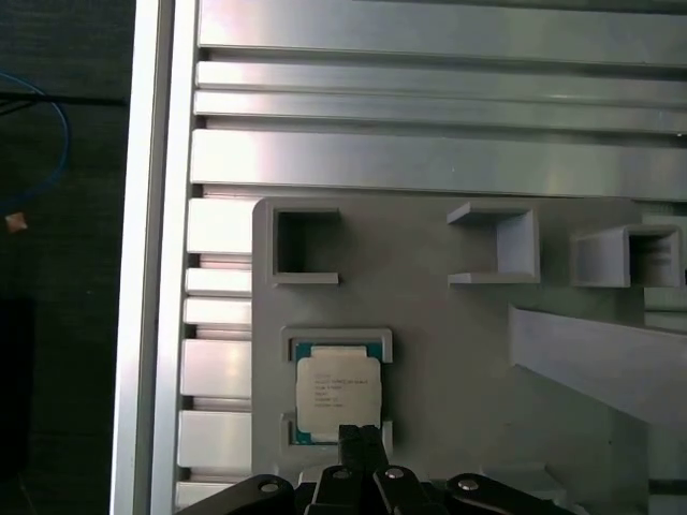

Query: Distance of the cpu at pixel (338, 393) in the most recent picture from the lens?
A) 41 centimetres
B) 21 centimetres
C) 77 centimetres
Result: B)
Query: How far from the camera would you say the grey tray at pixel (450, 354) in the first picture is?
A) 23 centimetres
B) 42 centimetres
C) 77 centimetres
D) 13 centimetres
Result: A)
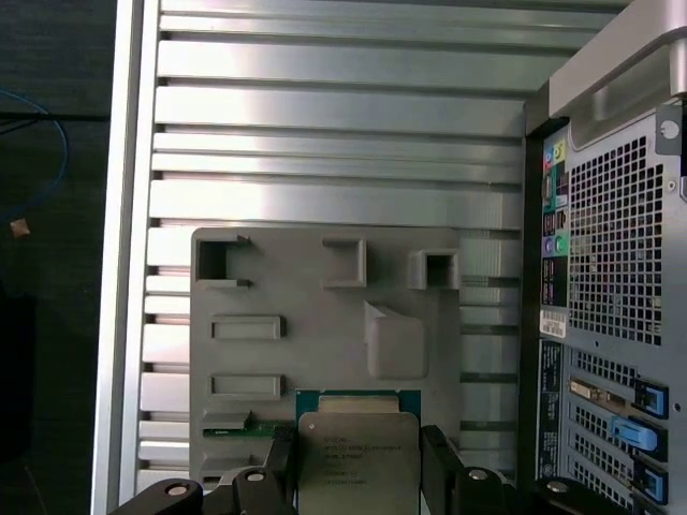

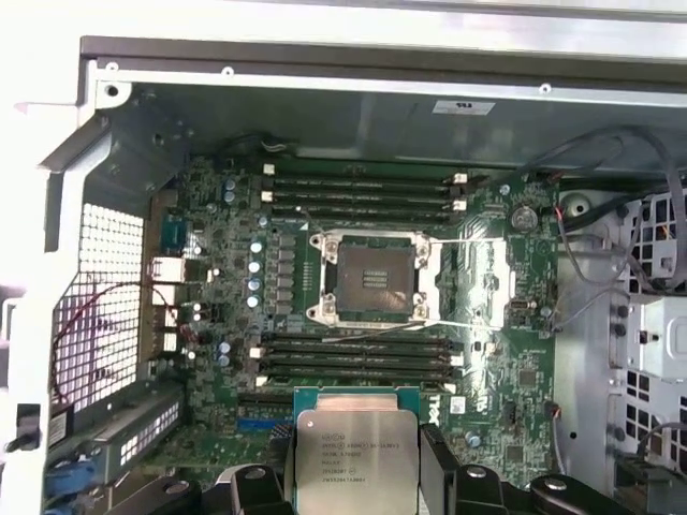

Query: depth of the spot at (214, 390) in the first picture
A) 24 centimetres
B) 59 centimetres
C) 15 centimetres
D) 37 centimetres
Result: A)
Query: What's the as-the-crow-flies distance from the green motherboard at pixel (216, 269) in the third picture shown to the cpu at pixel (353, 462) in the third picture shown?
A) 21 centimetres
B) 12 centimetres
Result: A)
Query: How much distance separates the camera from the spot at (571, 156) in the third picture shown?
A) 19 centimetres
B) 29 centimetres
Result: B)
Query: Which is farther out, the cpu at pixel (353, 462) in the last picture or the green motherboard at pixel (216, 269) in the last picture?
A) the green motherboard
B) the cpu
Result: A)
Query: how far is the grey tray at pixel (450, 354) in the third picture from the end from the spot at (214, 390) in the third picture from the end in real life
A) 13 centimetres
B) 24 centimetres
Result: A)
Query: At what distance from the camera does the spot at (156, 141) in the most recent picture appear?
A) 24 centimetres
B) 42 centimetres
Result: A)
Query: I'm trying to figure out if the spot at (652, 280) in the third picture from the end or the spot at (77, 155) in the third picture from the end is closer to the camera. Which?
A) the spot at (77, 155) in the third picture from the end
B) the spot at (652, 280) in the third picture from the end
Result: B)
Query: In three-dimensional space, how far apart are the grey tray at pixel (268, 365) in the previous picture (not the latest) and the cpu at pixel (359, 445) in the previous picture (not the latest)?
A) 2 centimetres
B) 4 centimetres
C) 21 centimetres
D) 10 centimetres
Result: C)
